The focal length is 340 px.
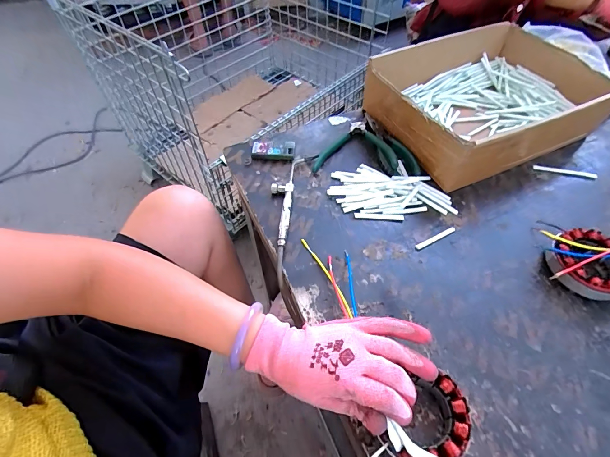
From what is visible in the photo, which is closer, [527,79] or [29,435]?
[29,435]

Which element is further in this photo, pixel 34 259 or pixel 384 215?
pixel 384 215

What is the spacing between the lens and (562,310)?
1.255 feet

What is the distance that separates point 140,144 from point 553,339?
4.192 ft

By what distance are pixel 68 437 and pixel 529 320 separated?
19.34 inches

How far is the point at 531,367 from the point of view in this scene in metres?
0.346

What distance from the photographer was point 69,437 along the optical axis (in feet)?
1.066

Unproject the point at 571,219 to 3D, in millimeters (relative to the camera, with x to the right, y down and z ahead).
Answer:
(367, -12, 462)

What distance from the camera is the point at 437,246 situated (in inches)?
17.14

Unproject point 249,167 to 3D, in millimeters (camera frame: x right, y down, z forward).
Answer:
(-86, -94, 519)

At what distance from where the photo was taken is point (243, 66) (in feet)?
4.751

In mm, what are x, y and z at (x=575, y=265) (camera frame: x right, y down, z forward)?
(306, 42, 380)

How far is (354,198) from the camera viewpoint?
471 millimetres

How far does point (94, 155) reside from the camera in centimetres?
141.9

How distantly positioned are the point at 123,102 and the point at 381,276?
1027 mm

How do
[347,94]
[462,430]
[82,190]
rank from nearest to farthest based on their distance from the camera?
[462,430] < [347,94] < [82,190]

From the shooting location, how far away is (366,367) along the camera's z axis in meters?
0.285

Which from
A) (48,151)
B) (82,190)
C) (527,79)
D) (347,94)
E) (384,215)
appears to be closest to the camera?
(384,215)

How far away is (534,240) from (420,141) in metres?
0.202

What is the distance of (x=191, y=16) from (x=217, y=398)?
4.450ft

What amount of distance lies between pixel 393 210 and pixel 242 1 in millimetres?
1396

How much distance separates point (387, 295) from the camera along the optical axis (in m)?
0.391

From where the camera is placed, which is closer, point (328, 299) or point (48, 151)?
point (328, 299)
